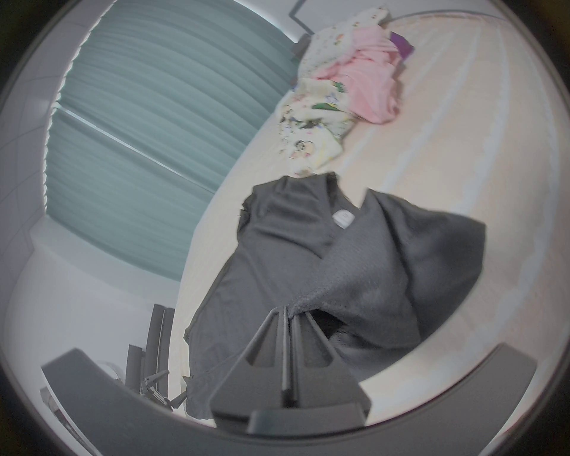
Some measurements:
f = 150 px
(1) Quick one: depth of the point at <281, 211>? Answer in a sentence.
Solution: Relative to the camera, the point at <281, 211> sits at a depth of 9.8 inches.
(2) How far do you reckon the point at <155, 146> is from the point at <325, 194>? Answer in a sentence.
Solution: The segment joining the point at <155, 146> and the point at <325, 194> has a length of 69.8 inches.
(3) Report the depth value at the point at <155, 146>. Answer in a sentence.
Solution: The range from the camera to the point at <155, 146> is 43.8 inches.
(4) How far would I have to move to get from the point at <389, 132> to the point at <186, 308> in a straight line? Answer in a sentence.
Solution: The 3D distance between the point at <389, 132> and the point at <186, 308> comes to 33.4 inches.
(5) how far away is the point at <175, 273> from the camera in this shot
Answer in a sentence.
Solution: Measured from the camera, the point at <175, 273> is 85.1 inches away.
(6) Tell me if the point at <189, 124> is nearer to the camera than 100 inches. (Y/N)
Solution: Y.
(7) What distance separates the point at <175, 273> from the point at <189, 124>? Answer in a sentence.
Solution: Measured point to point, the point at <175, 273> and the point at <189, 124> are 86.8 inches apart.
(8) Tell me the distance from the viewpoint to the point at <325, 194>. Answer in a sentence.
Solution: Relative to the camera, the point at <325, 194> sits at a depth of 6.9 inches.
